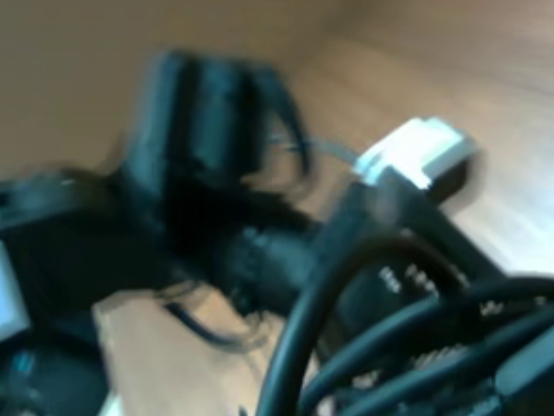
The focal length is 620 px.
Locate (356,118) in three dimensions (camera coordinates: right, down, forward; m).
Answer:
(0.087, -0.099, 0.682)

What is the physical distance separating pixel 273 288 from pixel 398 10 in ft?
1.78

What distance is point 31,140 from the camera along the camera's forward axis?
803 millimetres

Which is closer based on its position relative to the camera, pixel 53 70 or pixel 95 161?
pixel 53 70

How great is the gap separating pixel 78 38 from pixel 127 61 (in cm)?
6.6

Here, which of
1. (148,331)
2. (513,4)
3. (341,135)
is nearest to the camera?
(513,4)

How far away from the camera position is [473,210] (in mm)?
506

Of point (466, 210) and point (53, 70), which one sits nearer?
point (466, 210)

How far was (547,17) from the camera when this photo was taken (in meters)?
0.56

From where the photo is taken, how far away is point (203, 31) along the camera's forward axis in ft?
2.64

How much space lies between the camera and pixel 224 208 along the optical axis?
31.5cm

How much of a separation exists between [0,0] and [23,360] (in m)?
1.73

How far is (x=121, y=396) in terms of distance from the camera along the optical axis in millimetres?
721

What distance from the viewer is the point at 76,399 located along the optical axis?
2.14 m

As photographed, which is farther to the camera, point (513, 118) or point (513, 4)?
point (513, 4)

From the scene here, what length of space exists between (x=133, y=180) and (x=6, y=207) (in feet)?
0.21

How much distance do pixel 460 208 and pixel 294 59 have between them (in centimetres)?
41.5

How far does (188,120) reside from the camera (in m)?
0.30

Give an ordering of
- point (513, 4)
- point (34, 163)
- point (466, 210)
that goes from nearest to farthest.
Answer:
point (466, 210)
point (513, 4)
point (34, 163)

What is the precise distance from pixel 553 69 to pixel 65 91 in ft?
1.88

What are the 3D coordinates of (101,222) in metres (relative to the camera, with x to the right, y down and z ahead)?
(-0.081, 0.007, 0.279)

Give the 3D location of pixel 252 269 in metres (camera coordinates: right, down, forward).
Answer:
(-0.012, 0.030, 0.298)

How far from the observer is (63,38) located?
757 mm
